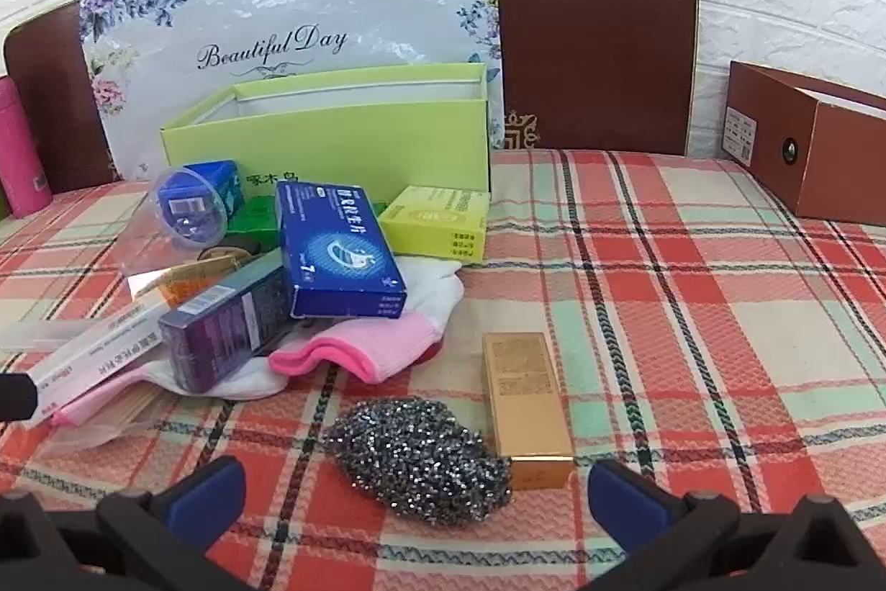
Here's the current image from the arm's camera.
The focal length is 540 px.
Q: Relative to the brown box at pixel column 846, row 150, which way is the steel-wool scrubber at pixel column 421, row 466 in the photo: right or left?
A: Left
Q: Is a finger opening of 100 millimetres too small for the steel-wool scrubber at pixel column 421, row 466? (Y/N)
A: N
Q: Toward the brown box at pixel column 846, row 150: must the blue box at pixel column 338, row 250 shift left or right in the frame?
A: Right
Q: Moving the gold box at pixel column 525, row 405 toward the blue box at pixel column 338, row 250: up or down, as seen in the picture?
A: Up
Q: Measured against the gold box at pixel column 525, row 405, does the brown box at pixel column 846, row 150 sit left or right in the frame?
A: Right
